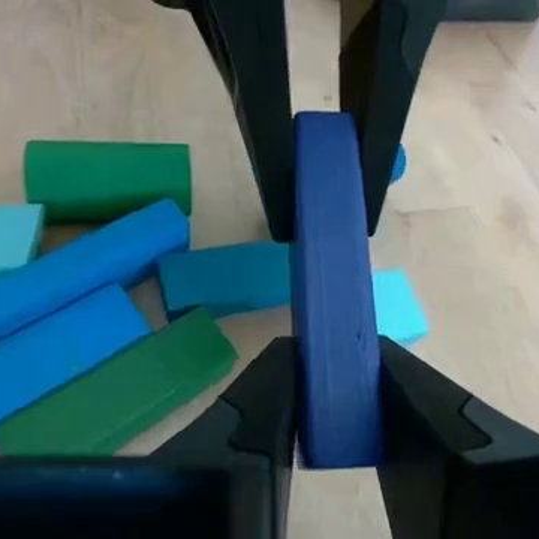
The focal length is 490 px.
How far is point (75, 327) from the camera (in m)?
0.157
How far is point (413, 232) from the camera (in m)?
0.232
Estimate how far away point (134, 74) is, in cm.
25.1
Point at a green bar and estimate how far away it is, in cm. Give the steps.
Position in the image: (89, 418)
Edge pixels: (98, 367), (137, 434)
Size in pixels = √((137 - 98)² + (434 - 367)²) = 78 px
Real size ≈ 2.5 cm
Distance from the camera = focal length × real size / size in pixels = 490 × 2.5 / 78 = 15.7 cm
